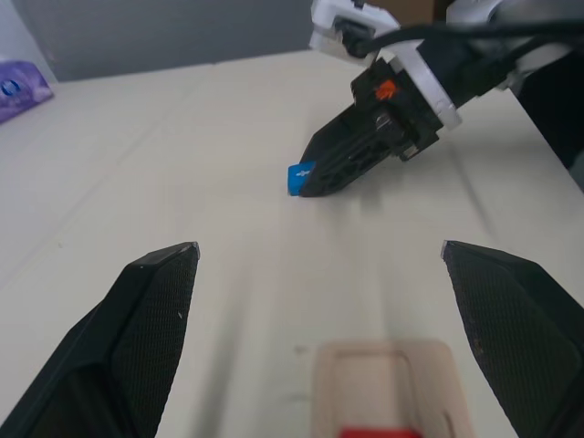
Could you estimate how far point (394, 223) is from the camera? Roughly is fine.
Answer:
25 cm
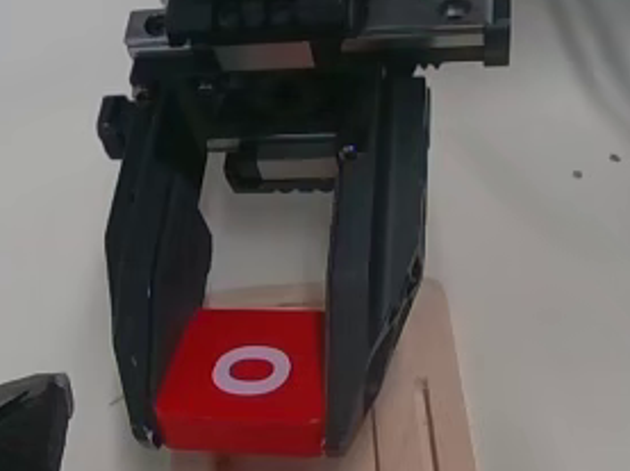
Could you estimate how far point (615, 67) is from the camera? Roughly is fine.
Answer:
30 cm
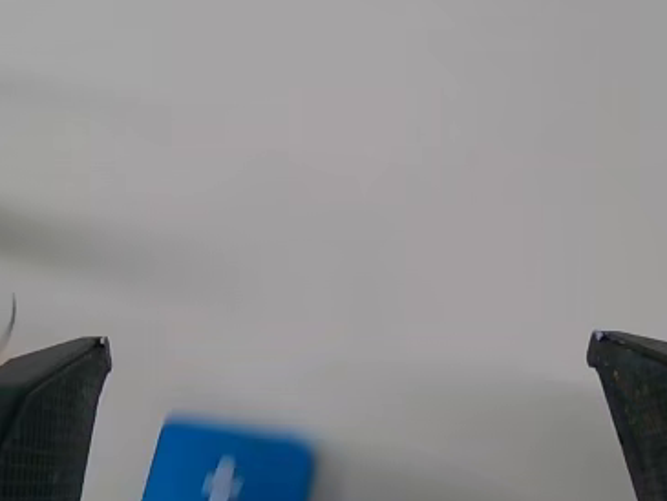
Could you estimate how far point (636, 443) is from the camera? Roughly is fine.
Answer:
9 cm
